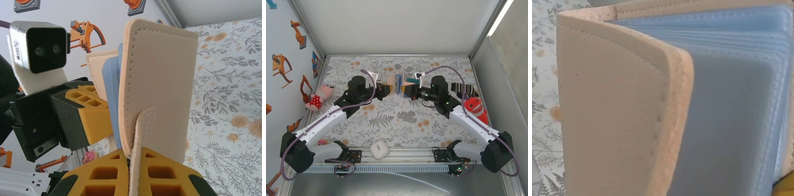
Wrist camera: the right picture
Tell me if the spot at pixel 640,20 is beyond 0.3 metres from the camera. no
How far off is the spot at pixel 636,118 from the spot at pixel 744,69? They're about 0.046 metres apart.
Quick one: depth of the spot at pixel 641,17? It's about 0.128 metres away.
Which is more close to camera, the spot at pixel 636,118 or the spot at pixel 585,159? The closer one is the spot at pixel 636,118.
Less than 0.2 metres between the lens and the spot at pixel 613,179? yes
